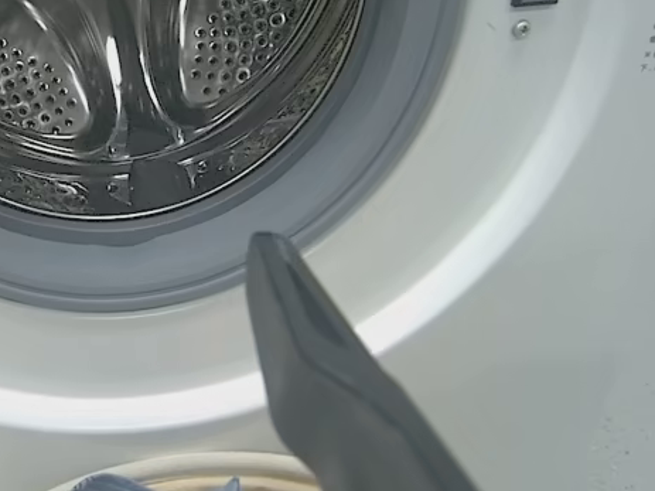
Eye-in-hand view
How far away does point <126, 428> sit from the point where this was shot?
43.3 centimeters
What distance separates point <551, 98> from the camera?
38.7 centimeters
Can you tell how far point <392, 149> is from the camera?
38.1 centimeters
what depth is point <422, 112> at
37.2 centimeters
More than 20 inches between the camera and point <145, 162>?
no
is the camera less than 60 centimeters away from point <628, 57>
yes
